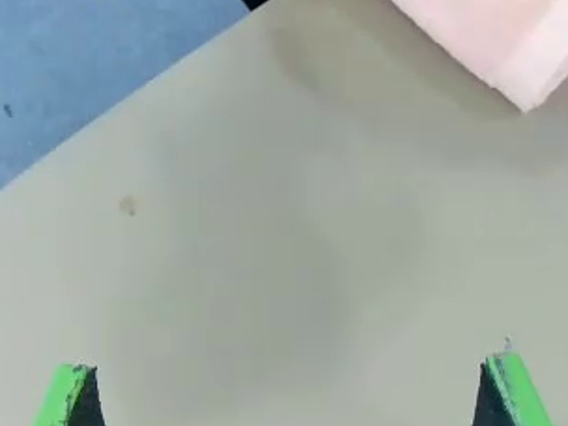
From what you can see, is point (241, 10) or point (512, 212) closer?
point (512, 212)

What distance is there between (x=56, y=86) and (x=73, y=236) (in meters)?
1.156

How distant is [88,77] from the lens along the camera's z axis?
66.46 inches

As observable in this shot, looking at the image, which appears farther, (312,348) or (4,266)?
(4,266)

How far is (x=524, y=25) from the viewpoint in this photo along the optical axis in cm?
55.5

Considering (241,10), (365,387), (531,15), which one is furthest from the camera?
(241,10)

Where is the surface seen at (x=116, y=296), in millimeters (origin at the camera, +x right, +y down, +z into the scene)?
(-164, 82, 648)

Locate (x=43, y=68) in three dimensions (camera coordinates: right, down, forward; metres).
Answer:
(-0.648, -0.386, 1.718)

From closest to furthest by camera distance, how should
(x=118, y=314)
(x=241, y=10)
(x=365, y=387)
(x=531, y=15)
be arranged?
(x=531, y=15) → (x=365, y=387) → (x=118, y=314) → (x=241, y=10)

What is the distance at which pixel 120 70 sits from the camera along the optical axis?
5.498ft

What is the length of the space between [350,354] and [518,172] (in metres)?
0.230

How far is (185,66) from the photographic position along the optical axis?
2.248 ft

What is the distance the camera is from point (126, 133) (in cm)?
68.0

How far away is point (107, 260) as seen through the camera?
0.657m

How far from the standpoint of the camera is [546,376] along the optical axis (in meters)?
0.571

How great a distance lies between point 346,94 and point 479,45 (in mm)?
138

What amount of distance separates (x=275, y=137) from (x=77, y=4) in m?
1.318

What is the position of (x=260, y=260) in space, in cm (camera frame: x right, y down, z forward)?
(-2.2, 4.5, 63.3)

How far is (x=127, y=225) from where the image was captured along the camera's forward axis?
660 mm

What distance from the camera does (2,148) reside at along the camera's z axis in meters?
1.689

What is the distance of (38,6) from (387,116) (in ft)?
4.783

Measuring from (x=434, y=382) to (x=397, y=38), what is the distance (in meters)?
0.334

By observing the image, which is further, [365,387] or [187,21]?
[187,21]
